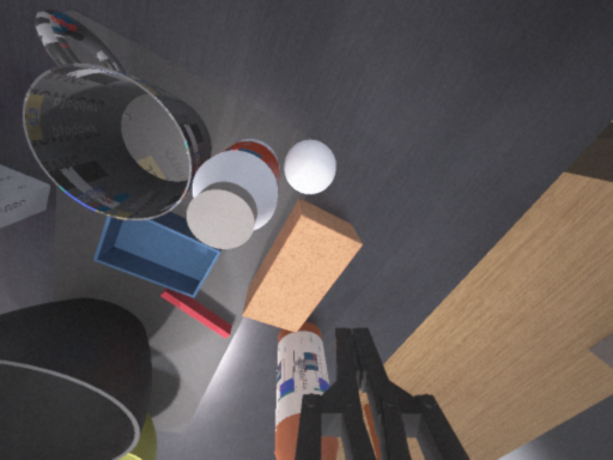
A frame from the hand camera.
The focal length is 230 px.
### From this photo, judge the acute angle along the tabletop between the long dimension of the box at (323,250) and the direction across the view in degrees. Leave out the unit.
61

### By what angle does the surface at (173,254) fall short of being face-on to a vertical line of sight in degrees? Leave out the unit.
0

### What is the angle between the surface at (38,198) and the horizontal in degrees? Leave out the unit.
90

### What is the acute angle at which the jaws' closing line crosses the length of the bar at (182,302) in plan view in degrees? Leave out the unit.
55

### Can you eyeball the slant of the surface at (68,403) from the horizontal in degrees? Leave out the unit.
63

